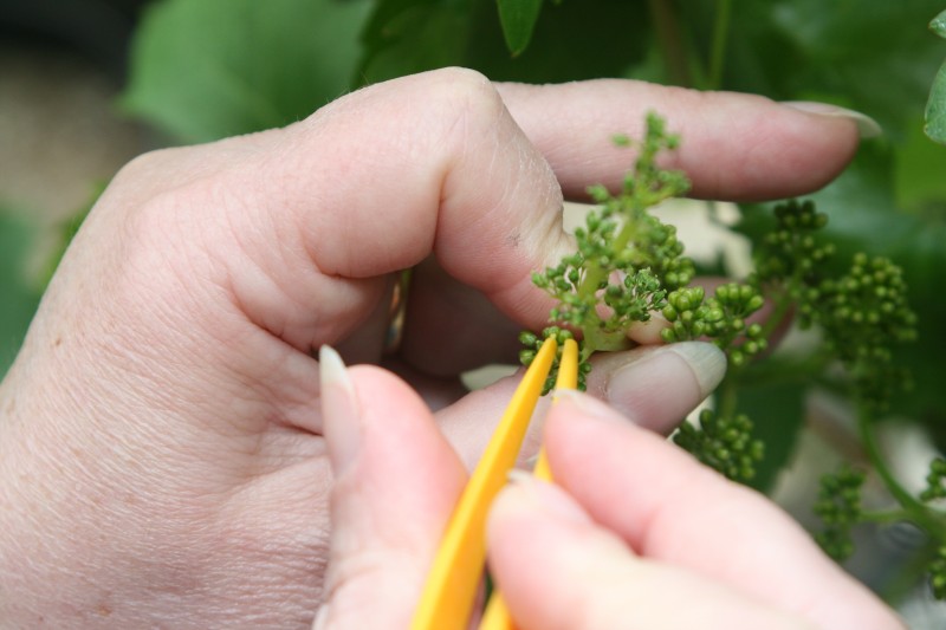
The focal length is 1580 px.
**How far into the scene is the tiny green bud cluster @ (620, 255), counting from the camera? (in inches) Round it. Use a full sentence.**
The range from the camera to the tiny green bud cluster @ (620, 255) is 9in.

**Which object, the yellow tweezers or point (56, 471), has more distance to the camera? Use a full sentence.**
Between point (56, 471) and the yellow tweezers, the one that lies farther from the camera is point (56, 471).

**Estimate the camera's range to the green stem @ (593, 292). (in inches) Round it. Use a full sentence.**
The depth of the green stem @ (593, 292) is 10in.

